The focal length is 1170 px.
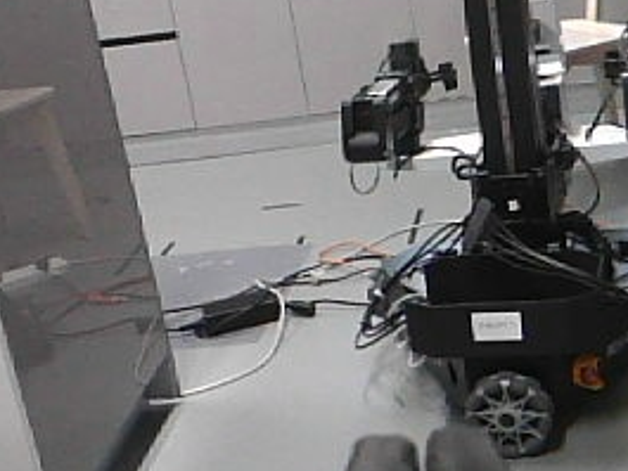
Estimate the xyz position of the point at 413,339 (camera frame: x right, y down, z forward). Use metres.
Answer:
(0.168, 0.177, 1.983)

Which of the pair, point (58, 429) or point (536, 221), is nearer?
point (58, 429)

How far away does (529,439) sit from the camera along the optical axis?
6.325 ft

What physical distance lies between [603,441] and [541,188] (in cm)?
46.2

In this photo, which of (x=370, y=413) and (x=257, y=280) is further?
(x=257, y=280)

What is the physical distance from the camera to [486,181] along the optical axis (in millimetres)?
2110

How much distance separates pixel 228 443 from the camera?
2.19 metres

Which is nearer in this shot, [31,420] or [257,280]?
[31,420]

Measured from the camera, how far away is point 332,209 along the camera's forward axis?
3.44 m

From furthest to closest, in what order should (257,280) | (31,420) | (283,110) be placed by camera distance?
(283,110)
(257,280)
(31,420)

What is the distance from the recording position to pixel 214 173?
404.1cm

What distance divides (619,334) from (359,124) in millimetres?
604

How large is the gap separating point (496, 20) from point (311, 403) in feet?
2.66

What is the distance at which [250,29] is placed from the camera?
4.09 m

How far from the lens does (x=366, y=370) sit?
2.36m

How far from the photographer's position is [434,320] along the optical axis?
1.95 metres

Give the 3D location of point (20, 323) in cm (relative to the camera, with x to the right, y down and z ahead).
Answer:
(-42.7, 12.8, 176.7)

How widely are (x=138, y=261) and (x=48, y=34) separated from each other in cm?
49.8

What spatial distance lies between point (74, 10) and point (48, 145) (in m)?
0.28

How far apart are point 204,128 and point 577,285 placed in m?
2.49

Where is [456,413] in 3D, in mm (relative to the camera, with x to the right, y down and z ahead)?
(258, 324, 2120)

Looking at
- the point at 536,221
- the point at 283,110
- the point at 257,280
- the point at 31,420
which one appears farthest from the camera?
the point at 283,110

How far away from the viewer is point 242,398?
7.730ft
